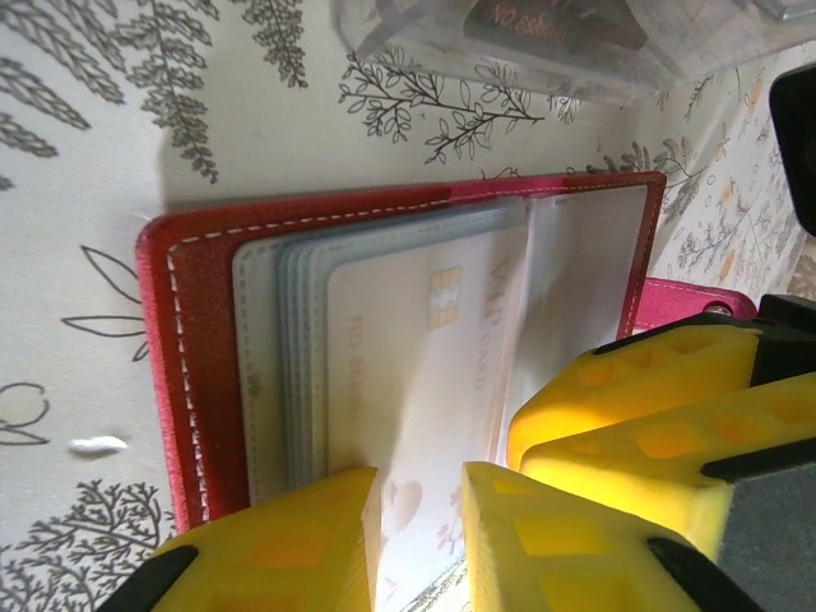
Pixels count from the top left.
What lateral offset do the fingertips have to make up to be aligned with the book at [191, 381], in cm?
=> left by 3.2 centimetres
